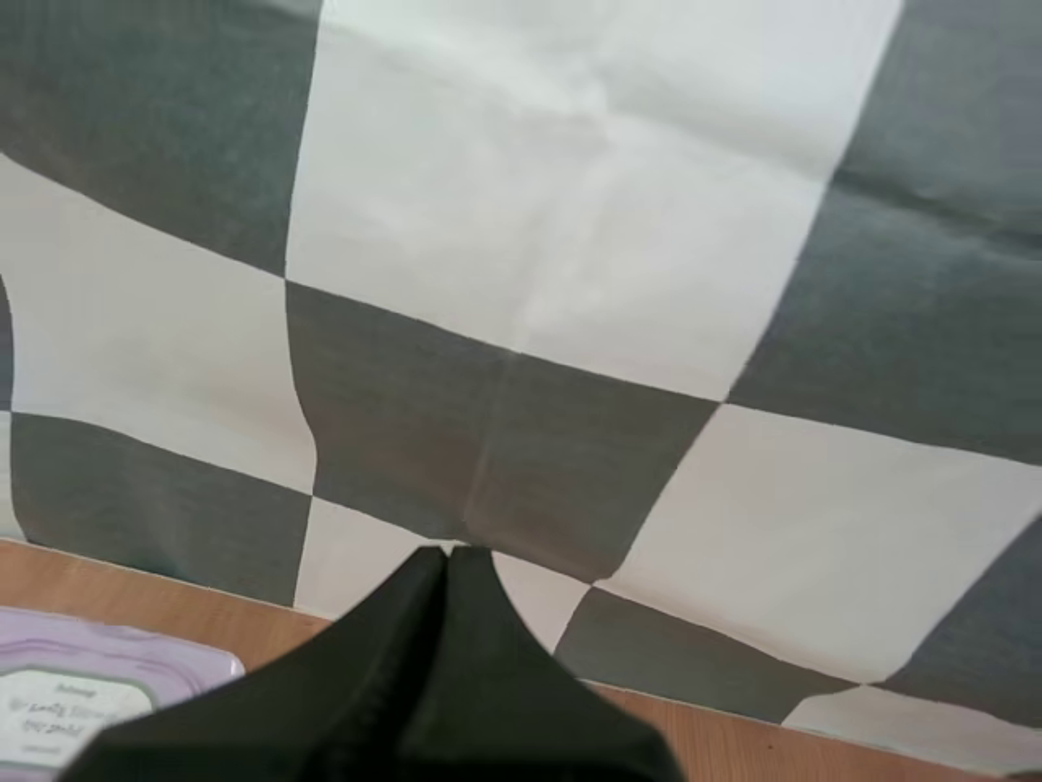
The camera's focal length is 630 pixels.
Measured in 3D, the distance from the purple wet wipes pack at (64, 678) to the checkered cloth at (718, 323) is 0.264 meters.
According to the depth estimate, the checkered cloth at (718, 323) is 0.188 meters from the camera.
